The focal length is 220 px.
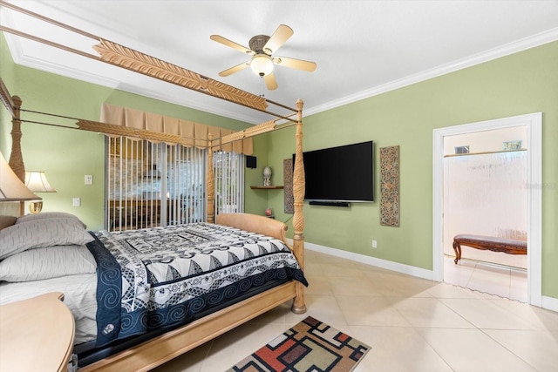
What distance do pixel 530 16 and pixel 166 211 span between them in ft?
15.9

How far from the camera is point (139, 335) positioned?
1.33 metres

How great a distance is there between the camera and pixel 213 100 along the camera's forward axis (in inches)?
154

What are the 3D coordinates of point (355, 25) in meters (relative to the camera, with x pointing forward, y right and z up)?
(2.15, 0.73, 1.53)

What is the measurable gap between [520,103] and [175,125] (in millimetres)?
4477

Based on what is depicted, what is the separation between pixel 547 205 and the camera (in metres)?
2.27

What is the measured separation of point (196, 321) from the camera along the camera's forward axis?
1549 mm

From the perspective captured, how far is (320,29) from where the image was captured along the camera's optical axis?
2.19m

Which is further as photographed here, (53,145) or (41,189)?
(53,145)

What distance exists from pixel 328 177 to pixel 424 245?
68.4 inches

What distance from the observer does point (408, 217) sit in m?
3.19

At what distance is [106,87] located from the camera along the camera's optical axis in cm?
312

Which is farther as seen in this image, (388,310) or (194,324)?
(388,310)

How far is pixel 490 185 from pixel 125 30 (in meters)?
5.42

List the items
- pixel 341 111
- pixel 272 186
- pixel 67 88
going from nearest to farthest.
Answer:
pixel 67 88, pixel 341 111, pixel 272 186

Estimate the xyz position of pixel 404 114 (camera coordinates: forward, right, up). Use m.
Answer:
(3.24, 1.80, 1.03)

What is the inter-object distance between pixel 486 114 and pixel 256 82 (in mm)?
2892

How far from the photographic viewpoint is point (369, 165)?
138 inches

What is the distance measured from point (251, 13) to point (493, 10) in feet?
6.96

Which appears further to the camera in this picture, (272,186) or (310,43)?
(272,186)

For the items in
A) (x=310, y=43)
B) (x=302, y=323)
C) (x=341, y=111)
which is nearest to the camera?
(x=302, y=323)

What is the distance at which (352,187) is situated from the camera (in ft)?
12.1

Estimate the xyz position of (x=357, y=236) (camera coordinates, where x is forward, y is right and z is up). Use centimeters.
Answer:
(372, 130, -84)
